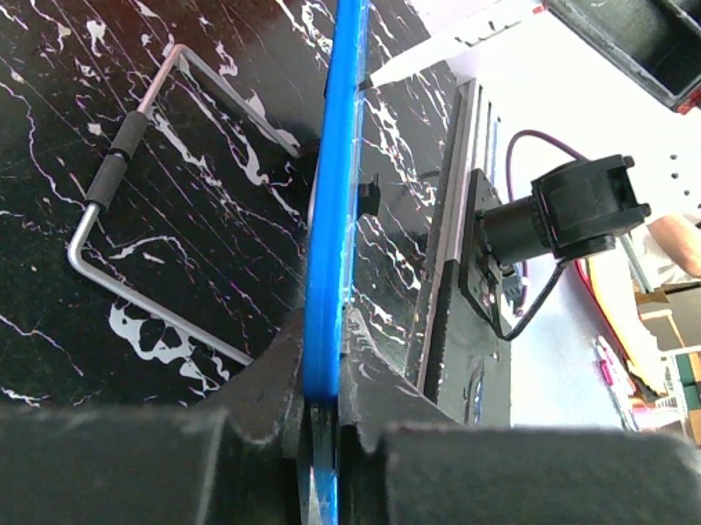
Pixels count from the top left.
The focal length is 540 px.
> which is deeper the surface at (x=8, y=307) or the surface at (x=135, y=149)
Reply in plain English.
The more distant is the surface at (x=135, y=149).
> which is deeper the surface at (x=18, y=19) or the surface at (x=174, y=146)
Reply in plain English.
The more distant is the surface at (x=174, y=146).
> which is deeper the surface at (x=69, y=139) or the surface at (x=679, y=363)
Reply in plain English.
The more distant is the surface at (x=679, y=363).
> What's the distance to the surface at (x=609, y=375) from the camera position? Use cm. Reply in plain English.
I'd estimate 85.8 cm.
> Estimate the distance that separates the surface at (x=69, y=139) and the surface at (x=174, y=146). Use cm. Reply in plain English.
Around 5.8 cm, point to point.
